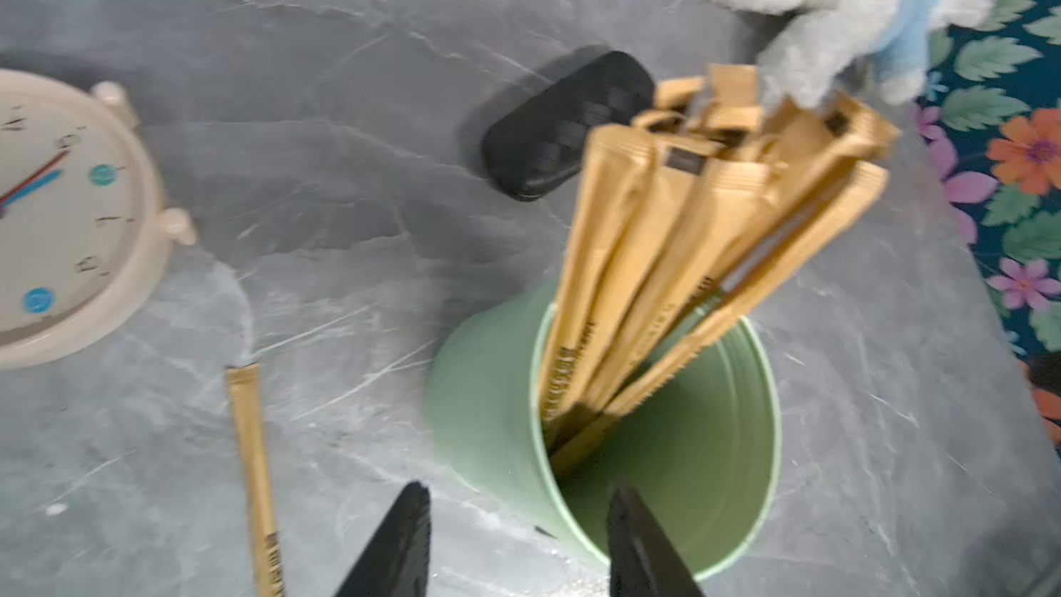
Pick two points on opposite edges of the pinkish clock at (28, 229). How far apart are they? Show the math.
True span ≈ 12.7 cm
Edge pixels: (28, 73), (28, 364)
Span in the image = 364 - 73 = 291 px
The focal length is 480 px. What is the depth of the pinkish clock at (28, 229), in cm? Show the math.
Depth = focal length * true span / span in the image = 480 * 12.7 / 291 = 20.9 cm
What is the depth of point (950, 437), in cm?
44.9
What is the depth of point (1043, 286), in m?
0.549
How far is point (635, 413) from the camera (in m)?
0.240
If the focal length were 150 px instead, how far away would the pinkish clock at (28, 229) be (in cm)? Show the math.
Depth = focal length * true span / span in the image = 150 * 12.7 / 291 = 6.5 cm
